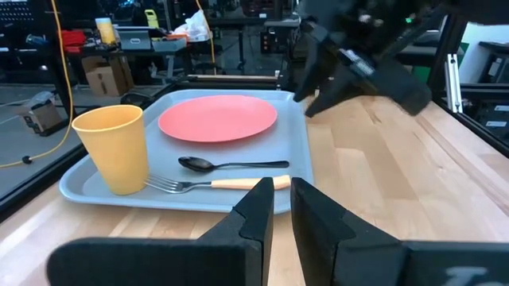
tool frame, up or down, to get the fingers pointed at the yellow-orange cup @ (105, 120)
Down
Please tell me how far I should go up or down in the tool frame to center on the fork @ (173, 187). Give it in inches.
5 in down
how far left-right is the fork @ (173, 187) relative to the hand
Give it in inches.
5 in to the left
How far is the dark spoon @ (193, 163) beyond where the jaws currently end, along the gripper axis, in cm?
About 27 cm
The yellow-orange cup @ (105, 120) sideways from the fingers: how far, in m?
0.22 m to the left
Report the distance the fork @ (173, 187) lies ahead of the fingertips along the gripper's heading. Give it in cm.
About 23 cm
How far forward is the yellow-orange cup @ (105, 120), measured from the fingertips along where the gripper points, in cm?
About 24 cm
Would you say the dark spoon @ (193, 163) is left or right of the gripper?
Left
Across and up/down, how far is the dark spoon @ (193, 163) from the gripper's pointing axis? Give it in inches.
4 in to the left; 4 in down
